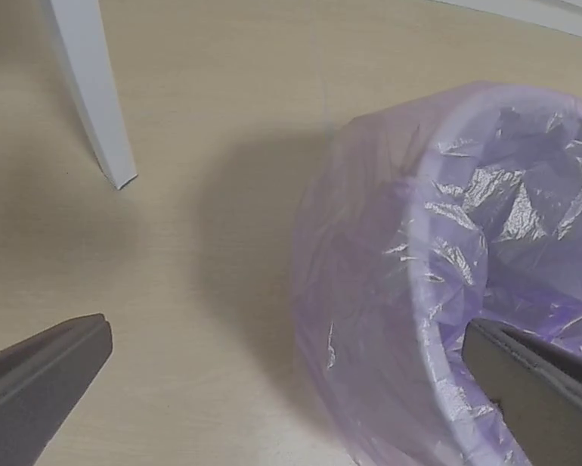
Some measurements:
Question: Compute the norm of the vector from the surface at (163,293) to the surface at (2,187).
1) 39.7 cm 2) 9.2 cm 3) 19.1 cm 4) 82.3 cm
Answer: 3

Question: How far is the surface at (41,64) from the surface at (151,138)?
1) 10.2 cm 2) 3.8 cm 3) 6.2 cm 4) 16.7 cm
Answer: 4

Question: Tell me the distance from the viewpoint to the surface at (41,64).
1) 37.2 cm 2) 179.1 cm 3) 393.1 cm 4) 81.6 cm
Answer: 1

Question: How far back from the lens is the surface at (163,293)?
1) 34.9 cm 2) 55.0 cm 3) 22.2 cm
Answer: 1

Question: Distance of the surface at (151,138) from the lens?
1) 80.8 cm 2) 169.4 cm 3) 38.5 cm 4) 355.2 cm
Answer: 3

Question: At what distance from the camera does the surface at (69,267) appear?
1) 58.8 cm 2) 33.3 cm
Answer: 2

